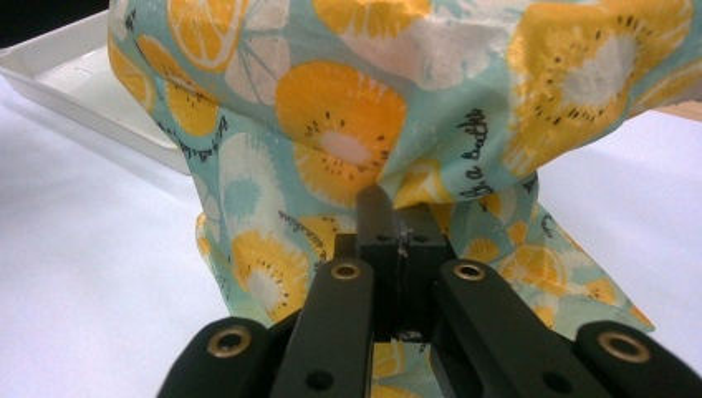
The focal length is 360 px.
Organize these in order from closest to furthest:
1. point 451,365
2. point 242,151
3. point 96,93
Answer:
point 451,365
point 242,151
point 96,93

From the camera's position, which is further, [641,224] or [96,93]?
[96,93]

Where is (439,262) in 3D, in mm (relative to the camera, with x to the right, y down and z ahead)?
(19, 14, 78)

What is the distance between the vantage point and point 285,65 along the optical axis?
9.6 centimetres

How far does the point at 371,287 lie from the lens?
2.70 inches

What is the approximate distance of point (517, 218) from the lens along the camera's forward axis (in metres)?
0.169

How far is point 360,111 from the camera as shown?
11.4cm

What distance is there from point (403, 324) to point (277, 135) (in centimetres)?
7.1

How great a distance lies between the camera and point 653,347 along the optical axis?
0.055 metres

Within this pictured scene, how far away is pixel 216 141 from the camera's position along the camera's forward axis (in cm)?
14.6

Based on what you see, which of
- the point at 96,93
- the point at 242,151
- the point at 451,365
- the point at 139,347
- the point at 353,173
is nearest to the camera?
the point at 451,365

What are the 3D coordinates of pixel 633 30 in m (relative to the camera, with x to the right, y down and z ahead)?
(0.058, -0.035, 0.074)

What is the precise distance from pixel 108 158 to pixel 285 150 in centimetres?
29.9

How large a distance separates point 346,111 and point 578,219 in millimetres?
241

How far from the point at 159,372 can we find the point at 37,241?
0.160 meters

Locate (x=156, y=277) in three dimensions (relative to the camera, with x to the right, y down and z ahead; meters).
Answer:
(-0.135, 0.055, 0.250)

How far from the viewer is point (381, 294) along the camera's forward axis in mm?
81

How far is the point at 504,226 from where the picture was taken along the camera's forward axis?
6.50 inches

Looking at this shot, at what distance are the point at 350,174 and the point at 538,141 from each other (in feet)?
0.174

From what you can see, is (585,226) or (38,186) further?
(38,186)

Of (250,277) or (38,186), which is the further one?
(38,186)

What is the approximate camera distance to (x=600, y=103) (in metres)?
0.078

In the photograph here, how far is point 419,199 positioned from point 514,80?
3.6 cm
